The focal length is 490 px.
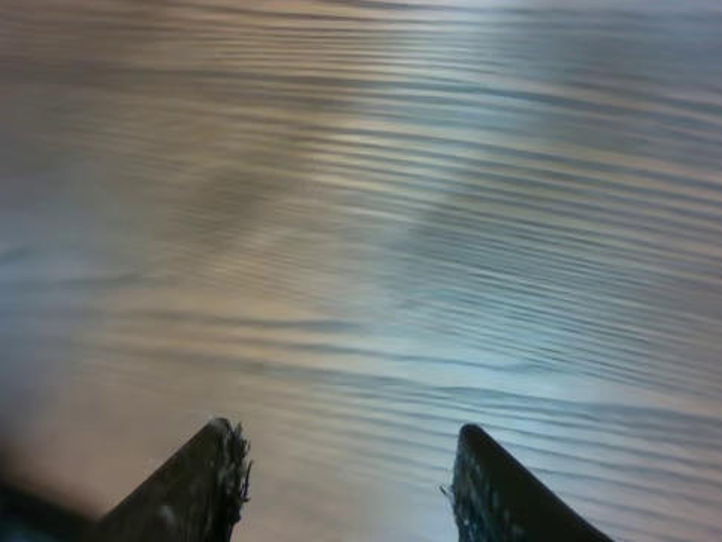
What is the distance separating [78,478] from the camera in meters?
0.330

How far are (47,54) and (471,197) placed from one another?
184mm

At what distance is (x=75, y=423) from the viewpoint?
0.998 feet

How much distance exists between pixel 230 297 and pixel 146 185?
0.060 m

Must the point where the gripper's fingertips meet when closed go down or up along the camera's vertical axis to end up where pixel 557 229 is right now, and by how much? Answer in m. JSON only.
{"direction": "up", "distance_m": 0.048}

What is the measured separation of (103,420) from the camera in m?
0.291

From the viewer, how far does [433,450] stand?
0.684 ft

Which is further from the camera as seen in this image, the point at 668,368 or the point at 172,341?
the point at 172,341

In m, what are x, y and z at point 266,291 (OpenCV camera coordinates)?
(-0.040, 0.009, 0.207)

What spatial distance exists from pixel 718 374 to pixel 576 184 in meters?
0.076

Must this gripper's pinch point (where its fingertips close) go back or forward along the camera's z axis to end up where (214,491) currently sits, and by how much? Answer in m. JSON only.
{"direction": "back", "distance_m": 0.024}

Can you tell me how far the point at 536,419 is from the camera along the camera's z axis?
0.185 metres

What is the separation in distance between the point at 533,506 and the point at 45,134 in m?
0.243

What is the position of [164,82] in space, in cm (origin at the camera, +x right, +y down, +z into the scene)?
(-7.5, -7.2, 18.4)

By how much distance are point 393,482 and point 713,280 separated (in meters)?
0.153

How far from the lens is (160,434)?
0.905 feet

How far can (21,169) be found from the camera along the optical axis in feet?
0.758

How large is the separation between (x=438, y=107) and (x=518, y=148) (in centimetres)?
2.8

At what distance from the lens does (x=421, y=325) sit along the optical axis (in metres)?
0.186

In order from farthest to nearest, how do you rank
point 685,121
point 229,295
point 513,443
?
point 229,295 → point 513,443 → point 685,121

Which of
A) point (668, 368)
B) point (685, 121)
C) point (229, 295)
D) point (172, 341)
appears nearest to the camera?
point (685, 121)

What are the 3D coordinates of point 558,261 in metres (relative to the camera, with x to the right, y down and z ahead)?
(0.064, -0.003, 0.159)

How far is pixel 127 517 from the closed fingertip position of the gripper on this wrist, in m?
0.045

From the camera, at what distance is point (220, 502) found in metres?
0.074

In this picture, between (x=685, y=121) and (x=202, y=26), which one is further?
(x=202, y=26)

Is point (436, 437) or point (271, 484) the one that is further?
point (271, 484)

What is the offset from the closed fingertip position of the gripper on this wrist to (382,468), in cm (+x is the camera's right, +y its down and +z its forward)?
(1.1, 5.6, 12.9)
